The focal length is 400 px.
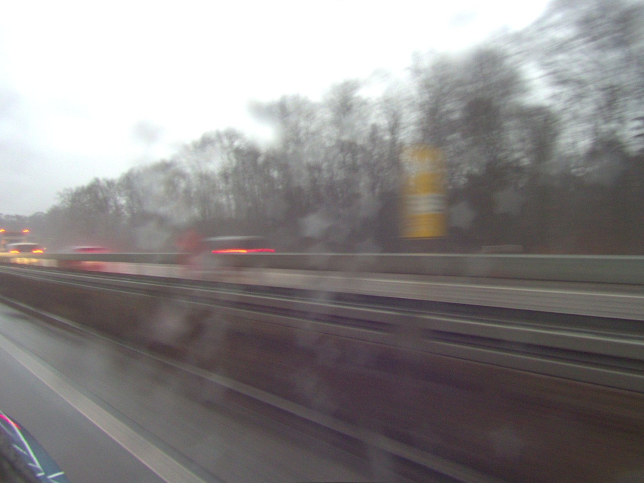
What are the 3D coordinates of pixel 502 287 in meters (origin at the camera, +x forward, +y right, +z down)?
(3.19, 1.47, 0.37)

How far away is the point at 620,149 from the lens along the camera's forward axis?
3824cm

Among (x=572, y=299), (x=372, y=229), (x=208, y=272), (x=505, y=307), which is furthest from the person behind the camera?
(x=208, y=272)

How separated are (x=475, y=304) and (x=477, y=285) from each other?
1.76 ft

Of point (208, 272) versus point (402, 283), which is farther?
point (208, 272)

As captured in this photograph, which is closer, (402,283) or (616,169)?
(402,283)

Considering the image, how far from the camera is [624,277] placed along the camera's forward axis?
2.59 meters

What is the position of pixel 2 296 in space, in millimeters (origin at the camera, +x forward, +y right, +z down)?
(12164, -9267, 1541)

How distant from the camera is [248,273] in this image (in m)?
5.41

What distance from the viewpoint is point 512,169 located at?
3968 centimetres

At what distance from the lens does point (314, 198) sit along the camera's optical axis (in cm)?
5869

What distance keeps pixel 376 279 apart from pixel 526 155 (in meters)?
34.4

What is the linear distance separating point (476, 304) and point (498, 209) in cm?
3776

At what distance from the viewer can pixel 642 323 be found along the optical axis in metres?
3.00

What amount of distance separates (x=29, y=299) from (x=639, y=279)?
12692 millimetres

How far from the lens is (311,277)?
180 inches

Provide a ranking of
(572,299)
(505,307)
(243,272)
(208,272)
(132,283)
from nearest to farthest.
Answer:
(572,299) → (505,307) → (243,272) → (208,272) → (132,283)

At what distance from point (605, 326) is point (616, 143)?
45.4 metres

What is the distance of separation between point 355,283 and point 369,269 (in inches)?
10.0

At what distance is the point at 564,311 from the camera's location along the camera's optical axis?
3.31 metres

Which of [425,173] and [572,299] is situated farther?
[425,173]

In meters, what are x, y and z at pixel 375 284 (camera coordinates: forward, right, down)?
(4.03, 0.55, 0.42)

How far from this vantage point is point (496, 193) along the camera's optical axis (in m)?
37.9
